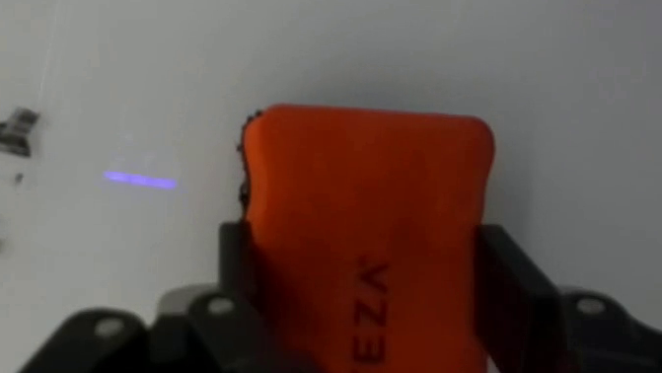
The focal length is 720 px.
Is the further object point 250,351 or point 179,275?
point 179,275

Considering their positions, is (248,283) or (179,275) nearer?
(248,283)

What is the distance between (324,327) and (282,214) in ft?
0.08

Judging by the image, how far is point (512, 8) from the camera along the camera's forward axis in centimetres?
19.3

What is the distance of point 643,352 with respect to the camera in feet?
0.38

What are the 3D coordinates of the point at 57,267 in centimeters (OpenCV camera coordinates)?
(-6.1, 1.8, 15.4)

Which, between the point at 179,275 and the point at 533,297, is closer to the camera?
the point at 533,297

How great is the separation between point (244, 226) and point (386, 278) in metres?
0.03

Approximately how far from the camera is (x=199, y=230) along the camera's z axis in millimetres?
168

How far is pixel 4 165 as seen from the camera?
14.7 cm

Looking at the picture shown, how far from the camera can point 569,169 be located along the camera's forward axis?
0.20 m

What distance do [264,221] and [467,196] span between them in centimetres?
4.3

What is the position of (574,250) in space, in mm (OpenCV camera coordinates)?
(66, 18, 213)

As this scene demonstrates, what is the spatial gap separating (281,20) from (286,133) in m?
0.04

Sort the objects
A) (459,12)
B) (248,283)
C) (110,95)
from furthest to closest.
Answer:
(459,12)
(110,95)
(248,283)

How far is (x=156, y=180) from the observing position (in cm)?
16.3

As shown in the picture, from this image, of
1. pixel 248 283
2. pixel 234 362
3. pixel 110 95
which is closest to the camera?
pixel 234 362

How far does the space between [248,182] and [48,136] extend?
0.150 feet

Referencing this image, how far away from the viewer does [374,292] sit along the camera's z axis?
15.1 cm

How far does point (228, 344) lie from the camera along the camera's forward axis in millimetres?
111

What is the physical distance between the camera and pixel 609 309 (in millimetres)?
132

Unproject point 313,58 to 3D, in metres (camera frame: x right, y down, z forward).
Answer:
(-0.005, -0.031, 0.175)

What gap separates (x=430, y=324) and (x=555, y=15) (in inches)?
3.67
